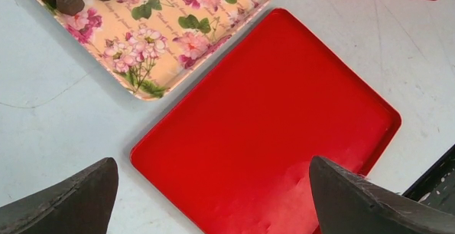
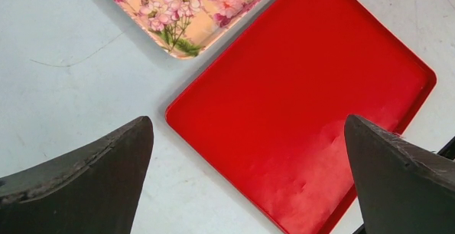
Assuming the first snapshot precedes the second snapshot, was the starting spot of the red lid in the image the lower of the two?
Yes.
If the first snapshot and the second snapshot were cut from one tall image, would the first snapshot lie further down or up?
Up.
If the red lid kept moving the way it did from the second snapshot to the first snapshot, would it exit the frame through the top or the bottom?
The bottom.
